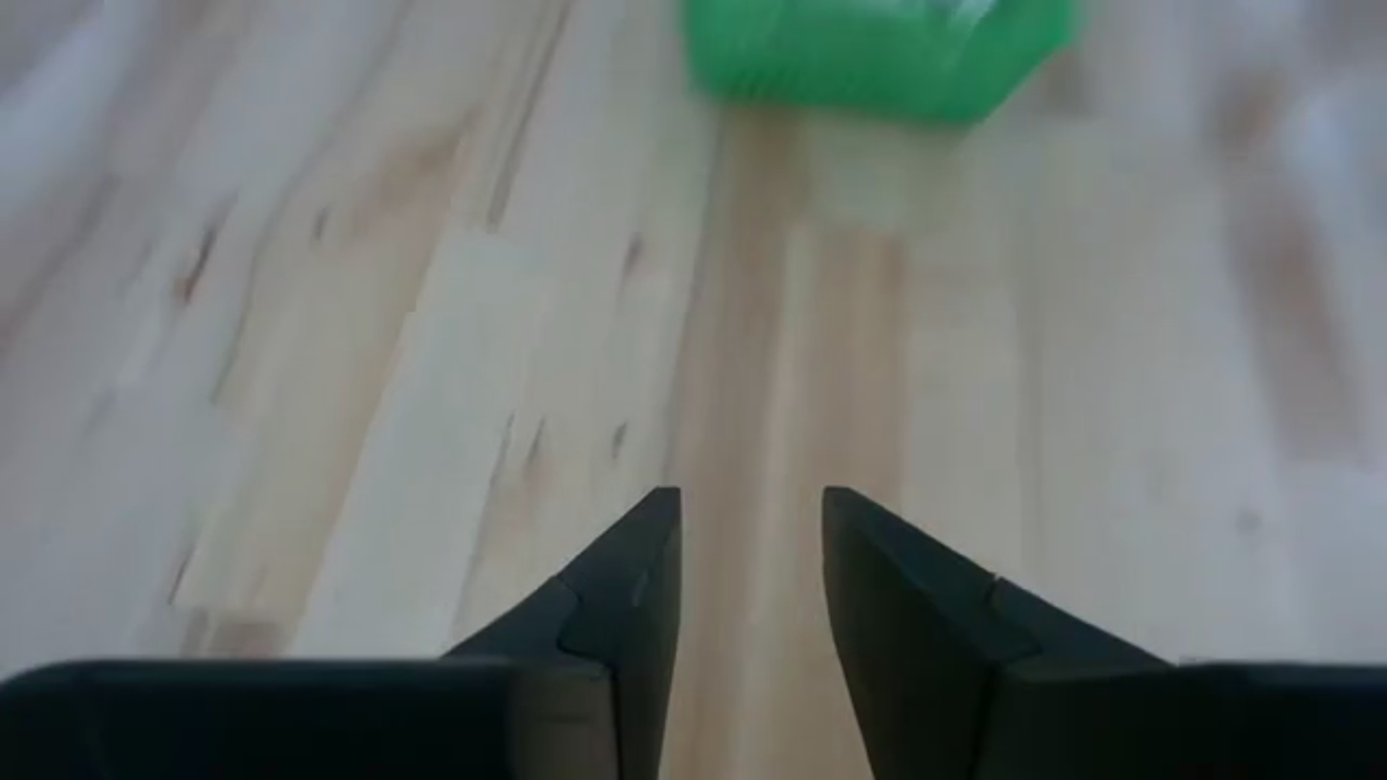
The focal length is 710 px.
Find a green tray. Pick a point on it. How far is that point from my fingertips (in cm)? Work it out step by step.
Where the fingertips would meet: at (762, 519), depth: about 11.0 cm
Green tray: at (902, 57), depth: about 26.6 cm
Ahead = object depth - fingertip depth = 26.6 - 11.0 = 15.6 cm
Right of the fingertips: about 6.8 cm
Down from the fingertips: about -14.8 cm
Distance = sqrt(ahead^2 + right^2 + down^2) = sqrt(15.6^2 + 6.8^2 + (-14.8)^2) = 22.6 cm
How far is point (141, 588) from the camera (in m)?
0.204
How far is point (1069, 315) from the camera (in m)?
0.265
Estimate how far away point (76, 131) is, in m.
0.271
